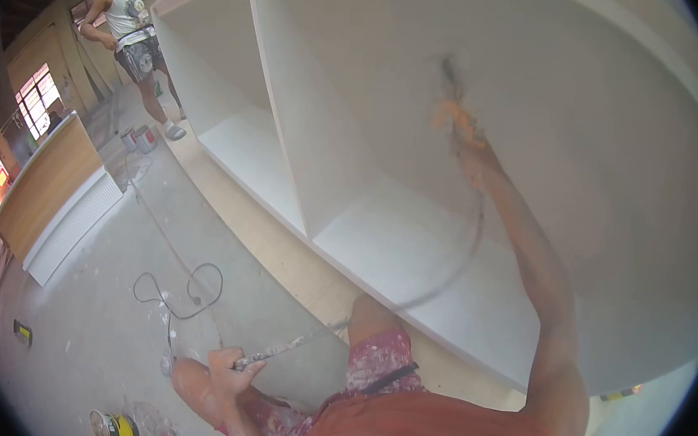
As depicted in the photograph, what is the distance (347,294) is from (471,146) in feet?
2.12

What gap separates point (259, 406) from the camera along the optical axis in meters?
0.43

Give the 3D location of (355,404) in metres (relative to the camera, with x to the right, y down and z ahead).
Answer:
(0.016, 0.424, 0.465)

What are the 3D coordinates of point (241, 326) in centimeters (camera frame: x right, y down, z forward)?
(-41.1, 42.3, 86.2)

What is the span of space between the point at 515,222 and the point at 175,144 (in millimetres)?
2014

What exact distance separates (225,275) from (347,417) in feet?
2.63

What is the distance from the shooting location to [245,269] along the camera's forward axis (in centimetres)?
98.7

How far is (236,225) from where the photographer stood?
1.06 metres

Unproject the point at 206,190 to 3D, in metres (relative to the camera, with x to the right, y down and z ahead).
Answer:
(-0.759, -0.136, 1.207)

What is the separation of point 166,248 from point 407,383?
1.26 m

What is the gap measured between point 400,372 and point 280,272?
576mm

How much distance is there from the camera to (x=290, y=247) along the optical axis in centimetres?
96.9

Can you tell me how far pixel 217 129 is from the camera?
103.7cm

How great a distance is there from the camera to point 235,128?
0.98m

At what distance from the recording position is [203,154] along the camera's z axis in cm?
136.2

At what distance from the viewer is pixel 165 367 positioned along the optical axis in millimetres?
641

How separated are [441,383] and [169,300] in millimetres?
1164

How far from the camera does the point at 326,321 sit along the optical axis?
2.727 feet
